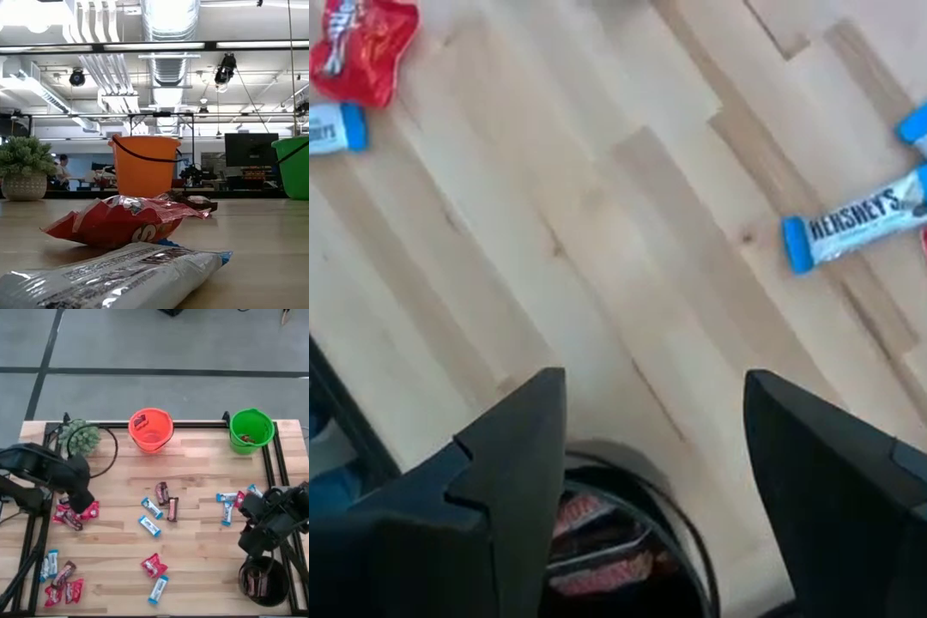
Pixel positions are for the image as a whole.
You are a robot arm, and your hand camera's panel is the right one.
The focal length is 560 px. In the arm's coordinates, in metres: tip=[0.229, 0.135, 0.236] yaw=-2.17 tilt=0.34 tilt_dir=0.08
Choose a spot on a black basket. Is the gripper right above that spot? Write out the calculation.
Black basket: at (620, 536)
Spot straight below the gripper: (719, 297)
Gap right in the picture ≈ -0.053 m
Gap up in the picture ≈ -0.140 m
Picture right, in the arm's axes = (cos(yaw), sin(yaw)) = (cos(-2.17), sin(-2.17)) = (-0.564, -0.826)
Picture up, in the arm's axes = (-sin(yaw), cos(yaw)) = (0.826, -0.564)
Move = gap right × picture right + gap up × picture up = -0.053 × (-0.564, -0.826) + (-0.140) × (0.826, -0.564) = (-0.086, 0.123) m
Goal = tip + move = (0.229, 0.135) + (-0.086, 0.123) = (0.143, 0.258) m
Length of the move = √((-0.086)² + 0.123²) = 0.150 m
Lined up (within 0.02 m)? 0.150 ≥ 0.02, so no
